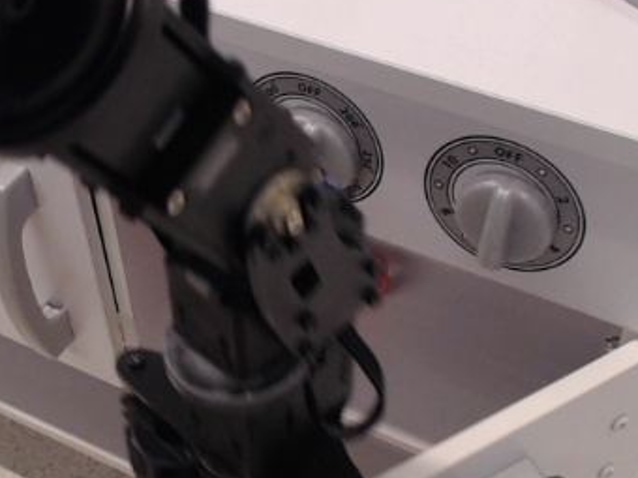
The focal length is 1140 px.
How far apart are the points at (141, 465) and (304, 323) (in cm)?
11.3
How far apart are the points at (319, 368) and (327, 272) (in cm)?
5.5
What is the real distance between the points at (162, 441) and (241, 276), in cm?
10.2
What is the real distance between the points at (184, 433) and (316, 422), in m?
0.039
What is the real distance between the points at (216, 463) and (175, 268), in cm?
7.6
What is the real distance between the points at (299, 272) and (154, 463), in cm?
10.9
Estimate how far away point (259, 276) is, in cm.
25.2
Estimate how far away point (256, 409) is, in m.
0.296
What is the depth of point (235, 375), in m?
0.290
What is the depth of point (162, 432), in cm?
36.1
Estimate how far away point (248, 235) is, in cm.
24.4
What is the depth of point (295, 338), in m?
0.280
